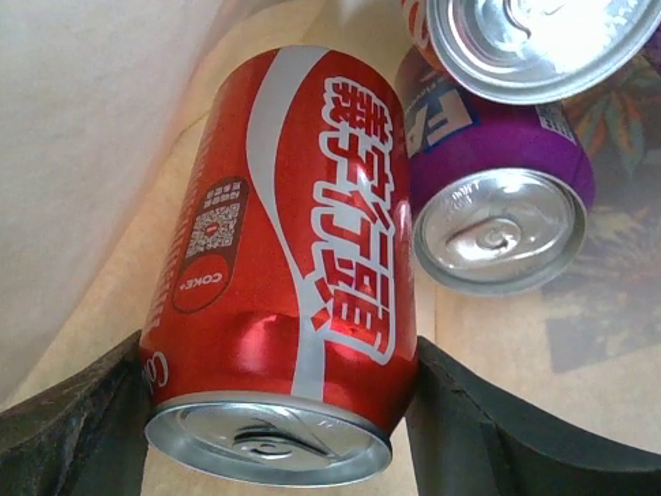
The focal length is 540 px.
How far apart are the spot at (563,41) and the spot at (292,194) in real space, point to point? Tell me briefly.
roughly 7.6 cm

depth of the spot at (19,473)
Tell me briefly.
Maybe 6.3 cm.

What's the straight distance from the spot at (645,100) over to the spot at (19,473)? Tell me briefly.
Approximately 23.8 cm.

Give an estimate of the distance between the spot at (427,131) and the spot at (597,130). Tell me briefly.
Looks like 9.6 cm.

